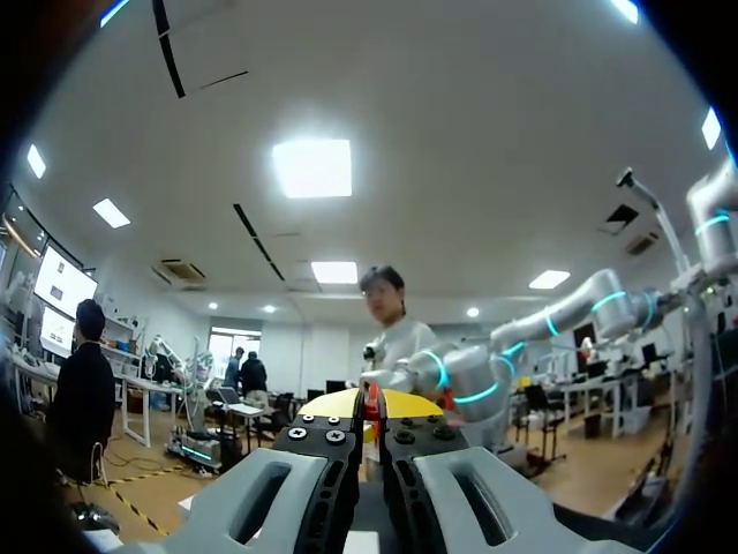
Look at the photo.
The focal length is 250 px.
- So how far away from us is point column 278, row 215 in this picture? (Unit: metres)
- 2.26 m
- camera to point column 528, row 150 distance pls
(Unit: metres)
- 1.49 m
- distance from camera to point column 249, row 248? (Unit: metres)
- 2.77 m
